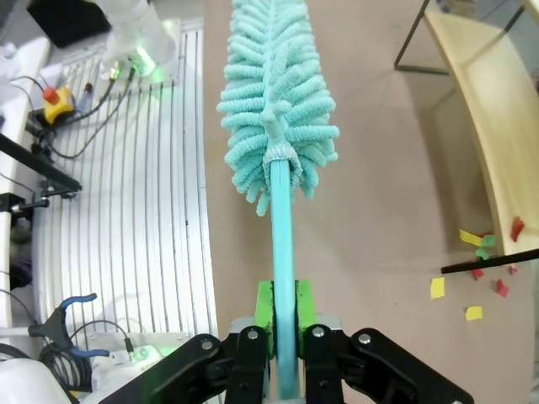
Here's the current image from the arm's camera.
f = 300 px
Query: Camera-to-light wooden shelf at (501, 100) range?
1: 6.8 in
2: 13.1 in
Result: 2
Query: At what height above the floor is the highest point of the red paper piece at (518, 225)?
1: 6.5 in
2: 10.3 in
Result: 1
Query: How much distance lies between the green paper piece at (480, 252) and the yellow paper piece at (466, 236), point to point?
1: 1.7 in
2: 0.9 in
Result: 1
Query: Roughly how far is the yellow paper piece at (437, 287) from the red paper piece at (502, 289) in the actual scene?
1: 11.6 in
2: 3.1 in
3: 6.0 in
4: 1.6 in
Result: 3
